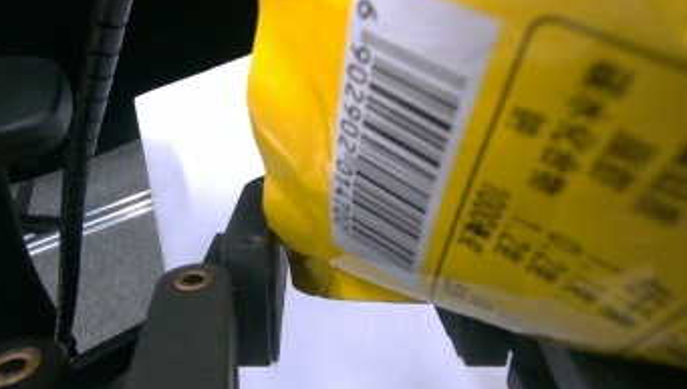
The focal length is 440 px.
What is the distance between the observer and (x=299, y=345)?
0.201 meters

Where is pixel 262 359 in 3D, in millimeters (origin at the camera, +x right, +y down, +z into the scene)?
(-15, 32, 83)

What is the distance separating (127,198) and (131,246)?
187mm

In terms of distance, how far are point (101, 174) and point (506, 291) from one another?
1460mm

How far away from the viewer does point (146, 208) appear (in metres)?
1.177

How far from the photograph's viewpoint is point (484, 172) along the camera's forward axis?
0.048 meters

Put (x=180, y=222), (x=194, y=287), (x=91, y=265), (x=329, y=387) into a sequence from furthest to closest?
1. (x=91, y=265)
2. (x=180, y=222)
3. (x=329, y=387)
4. (x=194, y=287)

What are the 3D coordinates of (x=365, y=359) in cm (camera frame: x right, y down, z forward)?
(0.9, 7.2, 19.3)

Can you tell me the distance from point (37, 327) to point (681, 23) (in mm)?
390

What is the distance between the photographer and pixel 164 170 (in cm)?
28.8

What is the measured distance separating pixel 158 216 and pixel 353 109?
0.241 m

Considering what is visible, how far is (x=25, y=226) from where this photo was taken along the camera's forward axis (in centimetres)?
111.0

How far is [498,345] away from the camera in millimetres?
83

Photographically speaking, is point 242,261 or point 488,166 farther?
point 242,261

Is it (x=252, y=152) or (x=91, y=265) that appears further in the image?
(x=91, y=265)

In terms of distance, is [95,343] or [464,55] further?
[95,343]

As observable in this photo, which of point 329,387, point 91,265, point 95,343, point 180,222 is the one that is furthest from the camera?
point 91,265

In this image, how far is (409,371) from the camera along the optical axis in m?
0.187

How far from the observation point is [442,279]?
0.061 metres

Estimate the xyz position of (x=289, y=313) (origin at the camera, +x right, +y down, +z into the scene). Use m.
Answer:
(-0.027, 0.058, 0.212)

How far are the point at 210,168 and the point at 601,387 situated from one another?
0.262 meters

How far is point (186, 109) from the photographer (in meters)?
0.328

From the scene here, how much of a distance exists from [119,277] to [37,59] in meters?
0.921
